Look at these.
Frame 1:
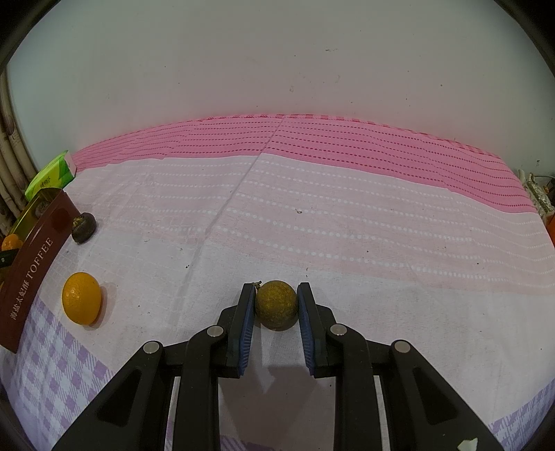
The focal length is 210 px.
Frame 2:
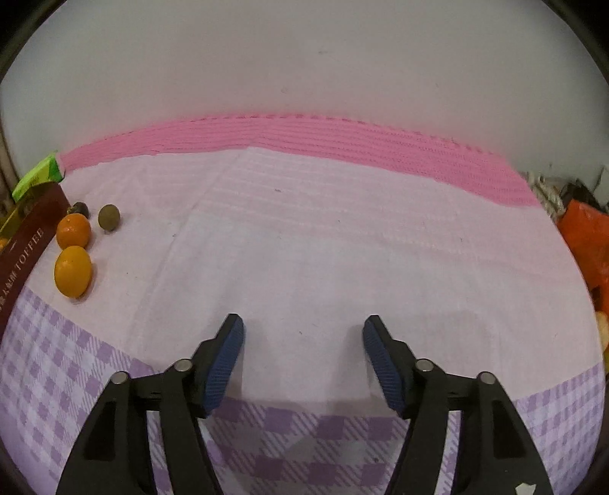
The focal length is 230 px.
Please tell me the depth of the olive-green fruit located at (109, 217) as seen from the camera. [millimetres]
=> 159 millimeters
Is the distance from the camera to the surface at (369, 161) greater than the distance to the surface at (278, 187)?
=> yes
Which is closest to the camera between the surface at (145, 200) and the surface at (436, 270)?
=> the surface at (436, 270)
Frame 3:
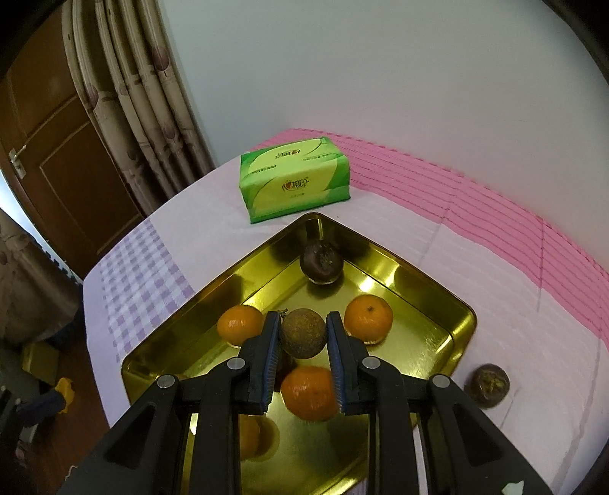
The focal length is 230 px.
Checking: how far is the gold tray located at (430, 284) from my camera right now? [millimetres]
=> 153 millimeters
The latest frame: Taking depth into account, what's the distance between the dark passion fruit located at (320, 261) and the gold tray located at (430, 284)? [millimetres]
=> 96 millimeters
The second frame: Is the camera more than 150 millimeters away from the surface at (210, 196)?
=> yes
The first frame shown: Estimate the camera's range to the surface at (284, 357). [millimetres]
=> 103 millimeters
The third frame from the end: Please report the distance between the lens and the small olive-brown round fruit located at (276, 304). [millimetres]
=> 106 millimeters
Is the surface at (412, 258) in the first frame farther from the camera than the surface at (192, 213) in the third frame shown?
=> no
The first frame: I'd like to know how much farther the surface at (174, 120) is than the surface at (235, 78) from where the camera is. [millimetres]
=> 76 millimeters
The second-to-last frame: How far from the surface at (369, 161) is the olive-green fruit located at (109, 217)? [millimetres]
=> 282 millimeters
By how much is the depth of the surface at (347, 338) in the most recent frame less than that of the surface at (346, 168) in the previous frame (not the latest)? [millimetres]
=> 142 millimeters
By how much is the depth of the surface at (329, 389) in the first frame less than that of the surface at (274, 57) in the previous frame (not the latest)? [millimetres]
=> 183 millimeters
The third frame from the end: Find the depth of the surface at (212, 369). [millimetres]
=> 60 millimeters
